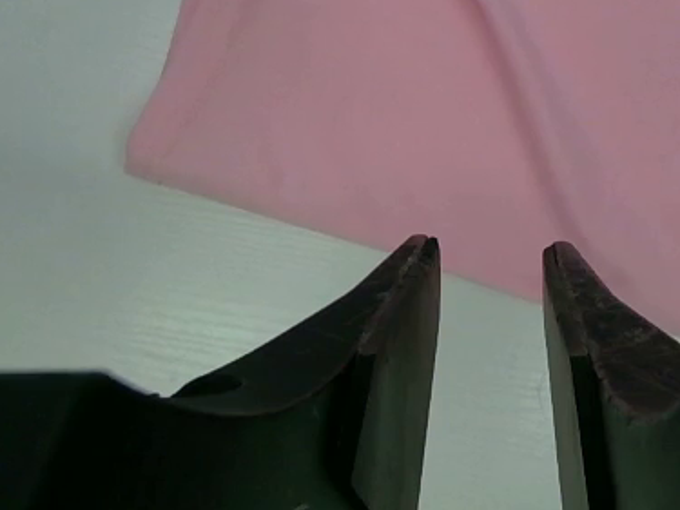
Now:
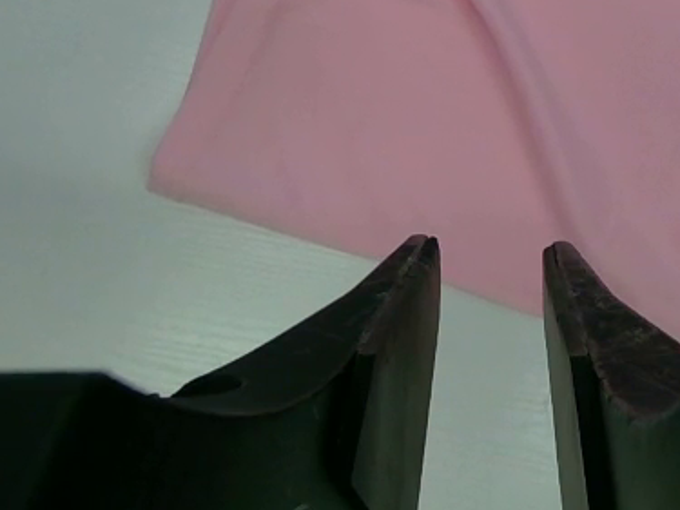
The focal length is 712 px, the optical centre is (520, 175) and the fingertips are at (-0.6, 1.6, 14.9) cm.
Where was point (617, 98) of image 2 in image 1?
[612, 78]
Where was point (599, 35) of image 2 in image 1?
[594, 11]
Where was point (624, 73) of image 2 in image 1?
[620, 51]
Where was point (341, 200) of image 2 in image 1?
[327, 183]
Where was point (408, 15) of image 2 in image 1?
out of view
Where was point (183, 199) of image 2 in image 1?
[162, 182]
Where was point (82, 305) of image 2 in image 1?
[62, 292]
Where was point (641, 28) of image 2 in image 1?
[637, 3]
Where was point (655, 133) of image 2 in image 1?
[652, 114]
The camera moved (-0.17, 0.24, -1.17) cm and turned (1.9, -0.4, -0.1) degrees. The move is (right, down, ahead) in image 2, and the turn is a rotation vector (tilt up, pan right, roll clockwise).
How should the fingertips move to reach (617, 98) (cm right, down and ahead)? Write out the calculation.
Same point in image 1: (612, 78)
Lens distortion: small
Without the rotation = (612, 78) rotated by (-1.9, 0.4, 0.1) degrees = (617, 102)
Shift in y = 102 - 98 = 4 px, too small to triangulate
Depth ~ 35.4 cm
Right of the camera = (x - centre x) * depth / focal length = (617 - 520) * 35.4 / 712 = 4.8 cm
Down from the camera = (y - centre y) * depth / focal length = (98 - 175) * 35.4 / 712 = -3.8 cm
Offset = (right, down, depth) - fingertips = (4.8, -3.8, 35.4) - (-0.6, 1.6, 14.9) = (5.4, -5.4, 20.5) cm
Is that point where the fingertips would close? no
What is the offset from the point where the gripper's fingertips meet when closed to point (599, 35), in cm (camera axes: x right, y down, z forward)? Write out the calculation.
Same point in image 1: (594, 11)
Lens distortion: small
Without the rotation = (594, 11) rotated by (-1.9, 0.4, 0.1) degrees = (599, 36)
Shift in y = 36 - 35 = 1 px, too small to triangulate
Depth ~ 35.3 cm
Right of the camera = (x - centre x) * depth / focal length = (599 - 520) * 35.3 / 712 = 3.9 cm
Down from the camera = (y - centre y) * depth / focal length = (35 - 175) * 35.3 / 712 = -6.9 cm
Offset = (right, down, depth) - fingertips = (3.9, -6.9, 35.3) - (-0.6, 1.6, 14.9) = (4.5, -8.5, 20.4) cm
Is that point where the fingertips would close? no
